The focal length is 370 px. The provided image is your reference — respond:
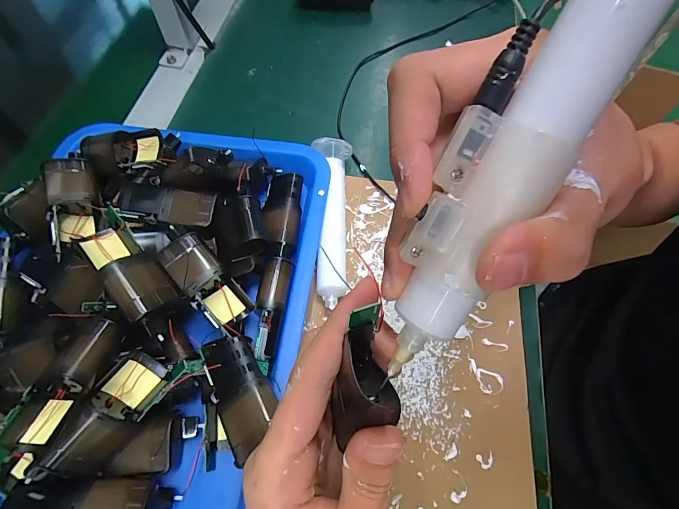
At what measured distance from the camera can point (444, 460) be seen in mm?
268

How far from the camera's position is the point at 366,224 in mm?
360

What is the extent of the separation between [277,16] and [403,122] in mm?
472

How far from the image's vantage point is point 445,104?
0.406 ft

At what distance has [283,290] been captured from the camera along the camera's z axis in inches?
11.31

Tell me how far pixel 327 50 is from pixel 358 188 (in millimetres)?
254

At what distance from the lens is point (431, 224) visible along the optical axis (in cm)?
12.1

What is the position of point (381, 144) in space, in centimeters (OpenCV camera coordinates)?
(4.8, -12.5, 42.5)

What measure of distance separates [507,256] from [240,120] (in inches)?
16.81

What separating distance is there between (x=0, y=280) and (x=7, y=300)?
0.63 inches

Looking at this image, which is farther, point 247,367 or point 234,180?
point 234,180

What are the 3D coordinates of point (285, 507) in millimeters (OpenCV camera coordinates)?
(-20, 94, 138)

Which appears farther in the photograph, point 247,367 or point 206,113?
point 206,113

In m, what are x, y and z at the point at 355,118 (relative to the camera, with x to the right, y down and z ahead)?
(0.019, -0.157, 0.431)

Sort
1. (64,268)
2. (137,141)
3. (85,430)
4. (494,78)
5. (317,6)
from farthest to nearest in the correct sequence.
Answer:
(317,6), (137,141), (64,268), (85,430), (494,78)

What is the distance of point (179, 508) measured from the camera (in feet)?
0.818

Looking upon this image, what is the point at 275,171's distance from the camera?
13.91 inches

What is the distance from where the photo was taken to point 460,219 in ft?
0.389

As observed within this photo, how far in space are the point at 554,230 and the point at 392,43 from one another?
47.7 cm

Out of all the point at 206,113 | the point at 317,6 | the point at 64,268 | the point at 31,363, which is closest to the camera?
the point at 31,363

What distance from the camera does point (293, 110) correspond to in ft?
1.462

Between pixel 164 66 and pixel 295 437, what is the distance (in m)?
0.492

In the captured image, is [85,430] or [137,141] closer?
[85,430]
